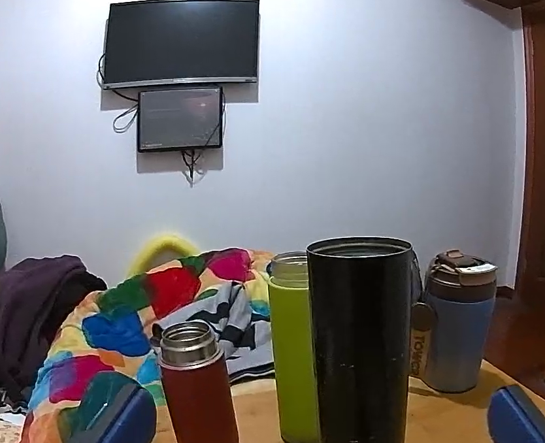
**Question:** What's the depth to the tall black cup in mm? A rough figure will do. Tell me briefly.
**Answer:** About 217 mm.

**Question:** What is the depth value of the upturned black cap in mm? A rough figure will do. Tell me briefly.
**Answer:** There isn't an upturned black cap in this view.

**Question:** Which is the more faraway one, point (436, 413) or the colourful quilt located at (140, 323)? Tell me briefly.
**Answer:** It's the colourful quilt located at (140, 323).

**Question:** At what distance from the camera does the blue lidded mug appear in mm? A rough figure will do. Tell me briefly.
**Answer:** About 380 mm.

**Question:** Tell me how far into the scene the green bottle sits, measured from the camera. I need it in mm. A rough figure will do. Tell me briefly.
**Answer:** I'd estimate 325 mm.

